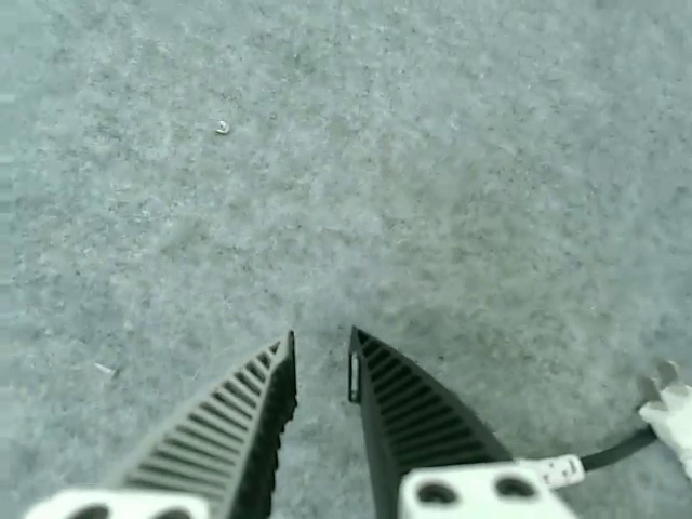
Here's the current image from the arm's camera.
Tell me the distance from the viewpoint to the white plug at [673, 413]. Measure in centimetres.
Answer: 17.6 cm
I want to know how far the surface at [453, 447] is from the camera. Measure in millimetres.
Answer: 86 mm
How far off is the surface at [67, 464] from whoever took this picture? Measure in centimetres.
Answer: 15.9 cm
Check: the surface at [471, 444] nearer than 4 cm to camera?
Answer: no
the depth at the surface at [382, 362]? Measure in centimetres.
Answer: 11.2 cm
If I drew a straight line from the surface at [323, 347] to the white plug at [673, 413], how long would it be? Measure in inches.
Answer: 5.0 in
